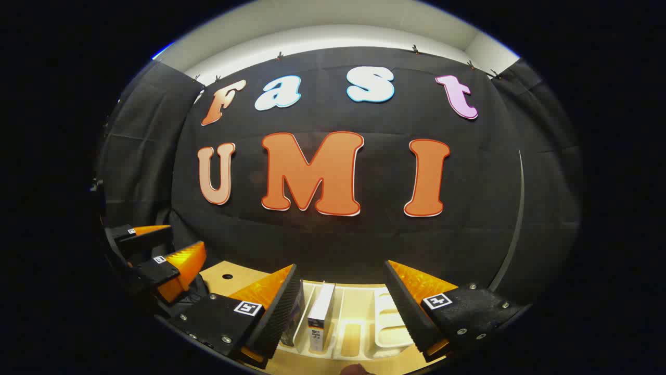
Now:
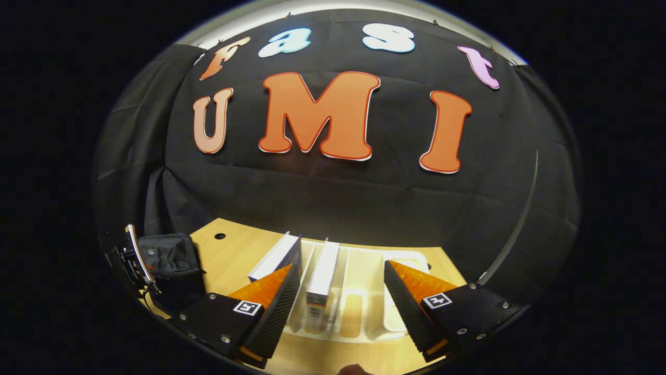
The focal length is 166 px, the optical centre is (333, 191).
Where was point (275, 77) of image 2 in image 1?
[272, 137]
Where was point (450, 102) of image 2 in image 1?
[428, 150]
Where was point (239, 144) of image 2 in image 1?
[244, 199]
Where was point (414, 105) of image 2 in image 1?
[395, 157]
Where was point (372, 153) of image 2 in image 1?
[361, 209]
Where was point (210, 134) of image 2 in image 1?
[216, 186]
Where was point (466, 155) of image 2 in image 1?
[449, 196]
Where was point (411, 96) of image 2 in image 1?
[392, 149]
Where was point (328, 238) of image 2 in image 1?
[325, 281]
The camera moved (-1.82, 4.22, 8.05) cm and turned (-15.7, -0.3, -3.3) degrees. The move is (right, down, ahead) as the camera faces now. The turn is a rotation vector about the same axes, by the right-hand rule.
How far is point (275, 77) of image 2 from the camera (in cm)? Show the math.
Match in image 1: (272, 137)
Lens distortion: too large to triangulate
Depth: about 39.9 cm
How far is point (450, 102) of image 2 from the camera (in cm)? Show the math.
Match in image 1: (428, 150)
Lens distortion: too large to triangulate
Depth: about 35.7 cm
